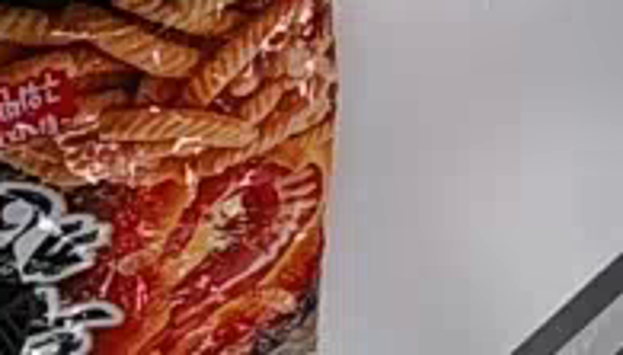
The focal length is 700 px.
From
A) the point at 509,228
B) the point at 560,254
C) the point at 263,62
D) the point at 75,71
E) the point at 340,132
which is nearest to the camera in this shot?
the point at 75,71

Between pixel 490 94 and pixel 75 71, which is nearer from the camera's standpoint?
pixel 75 71

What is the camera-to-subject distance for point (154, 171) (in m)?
0.207

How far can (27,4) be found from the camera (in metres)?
0.172

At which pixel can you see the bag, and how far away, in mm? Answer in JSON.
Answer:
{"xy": [145, 148], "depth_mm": 201}

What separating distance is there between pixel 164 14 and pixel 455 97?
19.3 centimetres

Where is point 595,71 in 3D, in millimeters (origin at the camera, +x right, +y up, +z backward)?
(162, 61, -397)

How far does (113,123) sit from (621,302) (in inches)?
125.15

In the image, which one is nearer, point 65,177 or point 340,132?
point 65,177

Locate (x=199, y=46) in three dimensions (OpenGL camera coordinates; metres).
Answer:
(-0.032, 0.037, -0.194)

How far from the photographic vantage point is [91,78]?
7.15 inches

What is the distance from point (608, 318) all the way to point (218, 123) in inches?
124.91

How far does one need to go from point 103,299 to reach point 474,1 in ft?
0.657

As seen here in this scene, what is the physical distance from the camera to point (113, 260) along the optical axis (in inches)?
8.79

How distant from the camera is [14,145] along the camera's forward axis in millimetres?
184

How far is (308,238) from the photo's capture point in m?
0.260

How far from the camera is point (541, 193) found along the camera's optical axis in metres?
0.446

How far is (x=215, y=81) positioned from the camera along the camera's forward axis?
0.640ft
